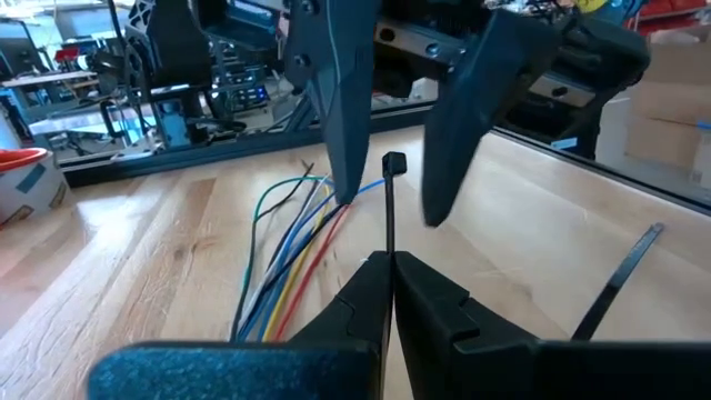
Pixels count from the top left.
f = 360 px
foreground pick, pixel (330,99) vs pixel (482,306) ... Pixel (482,306).
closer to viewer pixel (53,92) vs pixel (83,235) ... Pixel (83,235).
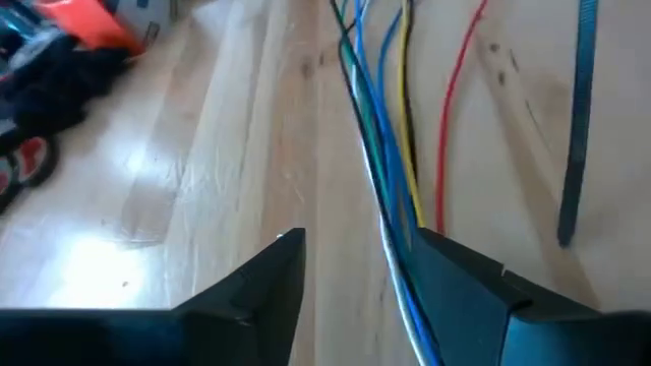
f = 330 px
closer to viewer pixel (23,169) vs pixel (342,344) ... Pixel (342,344).
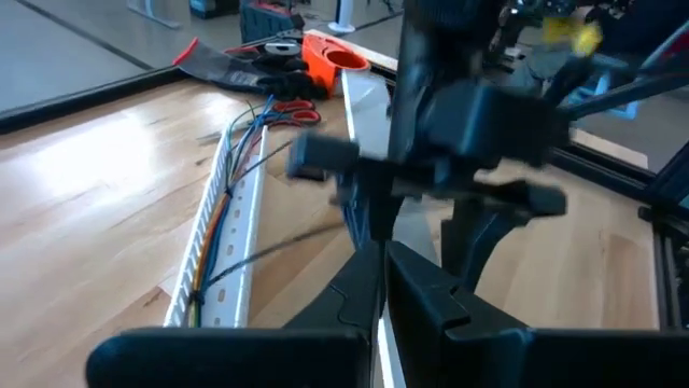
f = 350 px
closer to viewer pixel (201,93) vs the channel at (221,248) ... The channel at (221,248).
